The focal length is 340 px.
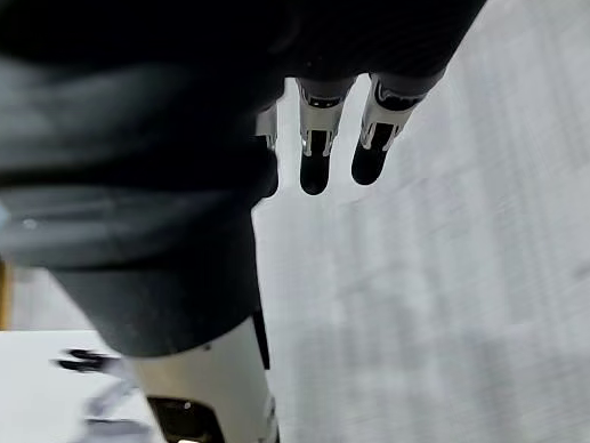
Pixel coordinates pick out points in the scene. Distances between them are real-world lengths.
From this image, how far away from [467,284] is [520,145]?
0.701ft

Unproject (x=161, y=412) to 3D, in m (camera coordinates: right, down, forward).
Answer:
(-0.029, 0.041, 0.072)

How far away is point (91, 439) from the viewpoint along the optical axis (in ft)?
2.085

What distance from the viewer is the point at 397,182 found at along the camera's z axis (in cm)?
61.3

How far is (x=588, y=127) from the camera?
0.461m

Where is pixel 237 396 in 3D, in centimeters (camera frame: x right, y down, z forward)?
(-1.3, 3.9, 7.4)

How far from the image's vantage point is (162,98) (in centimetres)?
4.8

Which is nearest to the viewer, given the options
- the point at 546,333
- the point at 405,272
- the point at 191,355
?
the point at 191,355

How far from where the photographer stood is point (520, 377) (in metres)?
0.454

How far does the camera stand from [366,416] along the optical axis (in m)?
0.574

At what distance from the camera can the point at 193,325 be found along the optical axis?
62mm

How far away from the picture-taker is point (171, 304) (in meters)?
0.059

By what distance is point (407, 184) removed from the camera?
59.9 centimetres

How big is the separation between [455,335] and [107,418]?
0.673 m

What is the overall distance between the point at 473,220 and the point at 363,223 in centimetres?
18.3

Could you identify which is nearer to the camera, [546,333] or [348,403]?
[546,333]

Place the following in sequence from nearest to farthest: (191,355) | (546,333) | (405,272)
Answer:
(191,355) → (546,333) → (405,272)

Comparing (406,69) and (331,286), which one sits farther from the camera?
(331,286)

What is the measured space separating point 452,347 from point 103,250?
1.844ft

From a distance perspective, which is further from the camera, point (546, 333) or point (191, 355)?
point (546, 333)

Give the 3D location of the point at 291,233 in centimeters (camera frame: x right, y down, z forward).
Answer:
(-0.8, 2.6, 74.9)

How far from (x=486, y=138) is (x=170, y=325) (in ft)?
1.921

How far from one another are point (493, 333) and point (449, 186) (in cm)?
23.0
